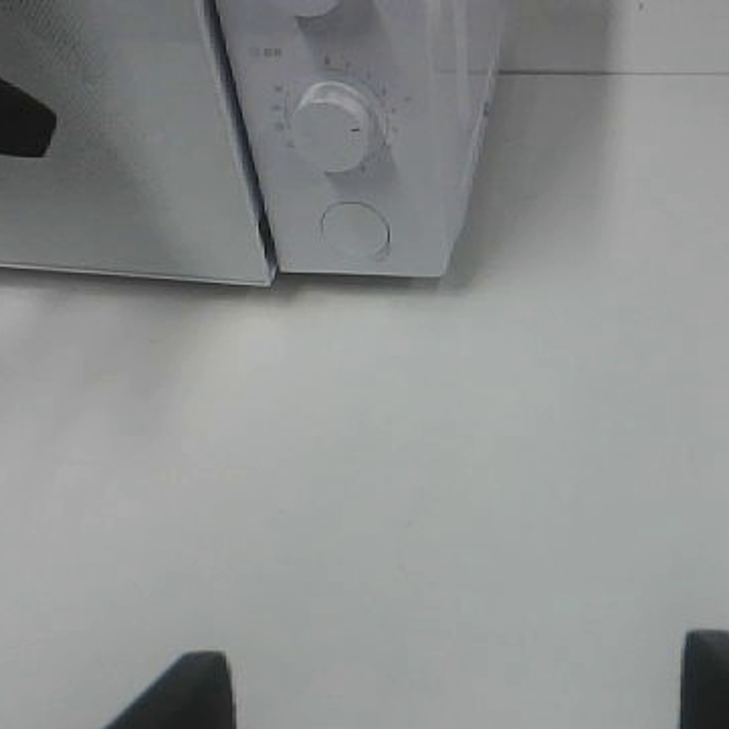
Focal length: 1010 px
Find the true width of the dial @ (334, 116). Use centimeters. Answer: 3.9 cm
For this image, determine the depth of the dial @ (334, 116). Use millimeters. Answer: The dial @ (334, 116) sits about 452 mm away.
